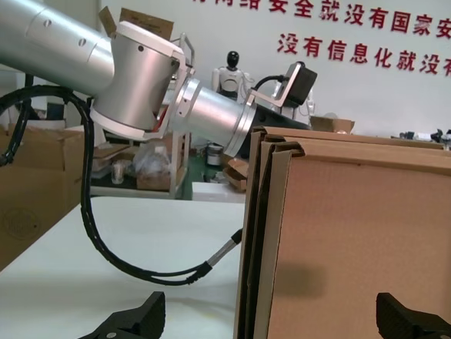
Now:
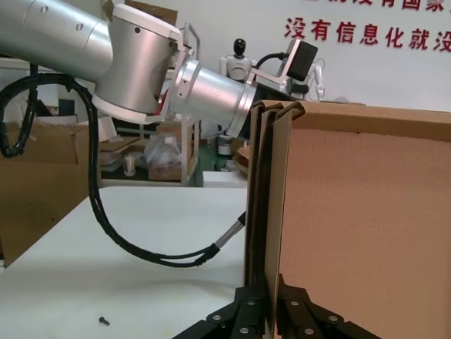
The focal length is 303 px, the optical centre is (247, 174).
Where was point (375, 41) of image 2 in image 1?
[365, 61]
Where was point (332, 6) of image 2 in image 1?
[324, 24]
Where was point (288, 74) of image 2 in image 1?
[287, 97]
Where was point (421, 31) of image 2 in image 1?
[408, 53]
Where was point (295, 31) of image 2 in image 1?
[288, 47]
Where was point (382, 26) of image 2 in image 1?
[372, 46]
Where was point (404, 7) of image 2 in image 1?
[393, 29]
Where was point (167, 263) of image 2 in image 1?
[157, 281]
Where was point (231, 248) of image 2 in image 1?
[222, 266]
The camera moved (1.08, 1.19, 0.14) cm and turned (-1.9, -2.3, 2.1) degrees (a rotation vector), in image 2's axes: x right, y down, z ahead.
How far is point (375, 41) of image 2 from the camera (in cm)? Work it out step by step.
Match in image 1: (365, 61)
Lens distortion: small
Corrected for the turn = (365, 61) rotated by (1.9, 2.3, -2.1) degrees = (376, 43)
Shift in y = 43 − 41 = 2 px, too small to triangulate
Depth by eye ≈ 392.5 cm
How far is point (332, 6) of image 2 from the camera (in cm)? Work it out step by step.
Match in image 1: (324, 24)
Lens distortion: small
Corrected for the turn = (324, 24) rotated by (1.9, 2.3, -2.1) degrees = (333, 7)
Shift in x = 333 − 332 = 1 px, too small to triangulate
Depth by eye ≈ 379.3 cm
